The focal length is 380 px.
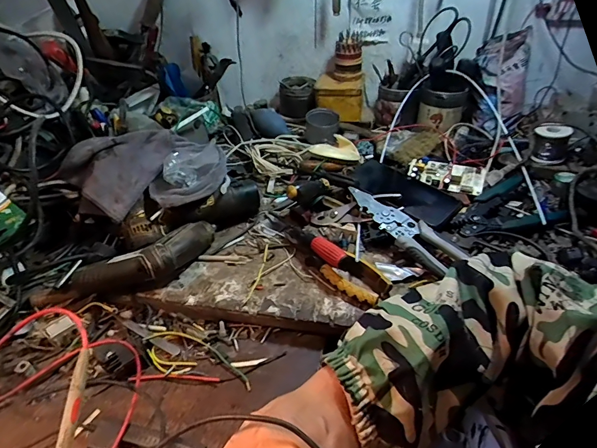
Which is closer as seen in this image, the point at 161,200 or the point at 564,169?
the point at 161,200

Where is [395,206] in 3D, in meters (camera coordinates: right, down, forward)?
(0.139, -0.026, 0.545)

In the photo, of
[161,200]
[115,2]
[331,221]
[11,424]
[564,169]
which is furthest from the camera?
[115,2]

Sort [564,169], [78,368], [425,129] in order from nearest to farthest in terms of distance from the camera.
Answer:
1. [78,368]
2. [564,169]
3. [425,129]

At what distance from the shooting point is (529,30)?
2.484 ft

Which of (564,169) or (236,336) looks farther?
(564,169)

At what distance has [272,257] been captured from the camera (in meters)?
0.52

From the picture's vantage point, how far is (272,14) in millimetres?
842

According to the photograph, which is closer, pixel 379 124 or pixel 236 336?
pixel 236 336

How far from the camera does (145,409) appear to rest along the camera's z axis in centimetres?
39.2

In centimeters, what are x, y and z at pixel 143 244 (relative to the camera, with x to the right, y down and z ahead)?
(-20.0, 2.6, 49.2)

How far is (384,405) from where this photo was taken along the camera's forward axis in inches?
10.89

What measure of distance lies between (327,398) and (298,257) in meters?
0.25

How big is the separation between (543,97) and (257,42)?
0.59 metres

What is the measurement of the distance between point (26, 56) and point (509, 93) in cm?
91.3

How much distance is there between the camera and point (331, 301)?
455mm

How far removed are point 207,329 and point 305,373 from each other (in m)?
0.13

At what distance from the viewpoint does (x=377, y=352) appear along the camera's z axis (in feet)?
0.95

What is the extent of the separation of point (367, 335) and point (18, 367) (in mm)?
381

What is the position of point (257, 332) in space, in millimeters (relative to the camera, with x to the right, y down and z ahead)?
(-50, 130, 458)

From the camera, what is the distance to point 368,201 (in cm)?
54.4

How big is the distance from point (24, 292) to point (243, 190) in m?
0.31

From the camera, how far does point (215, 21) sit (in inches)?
32.59
